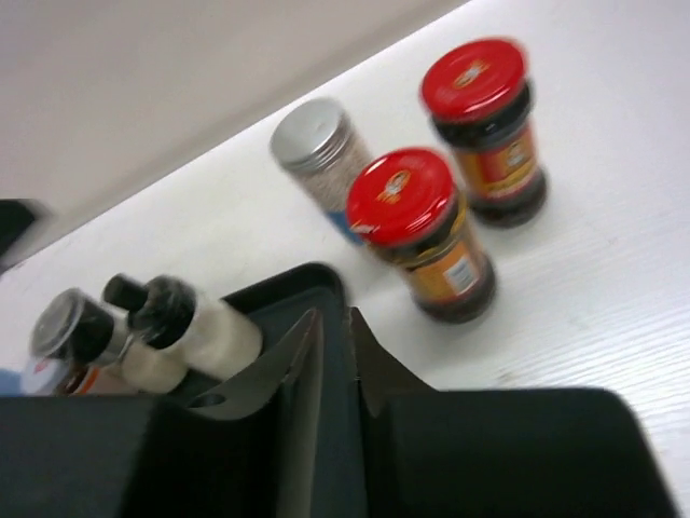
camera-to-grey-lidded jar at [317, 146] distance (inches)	10.7
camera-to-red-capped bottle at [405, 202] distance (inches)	9.1
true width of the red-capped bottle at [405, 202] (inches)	2.1
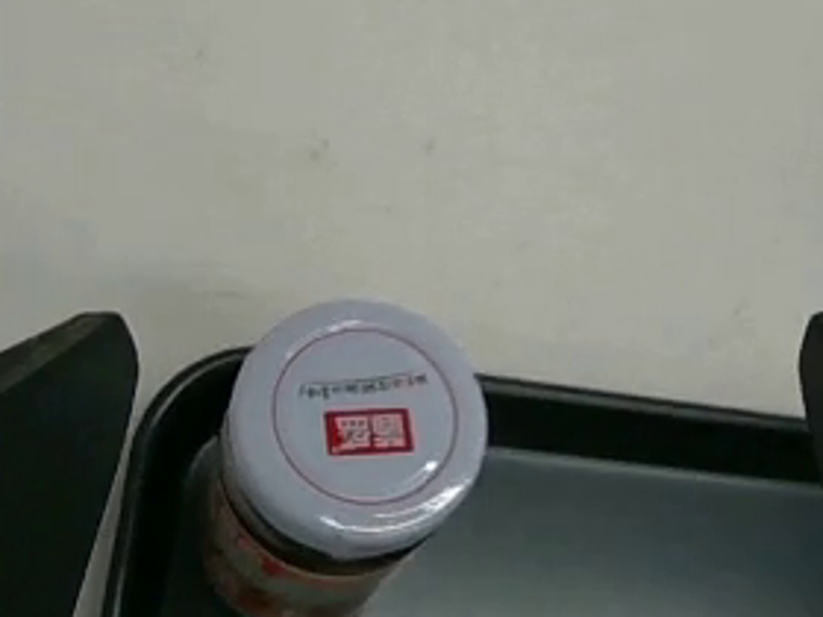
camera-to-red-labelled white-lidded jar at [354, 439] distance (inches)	10.5
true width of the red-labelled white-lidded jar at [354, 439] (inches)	2.2
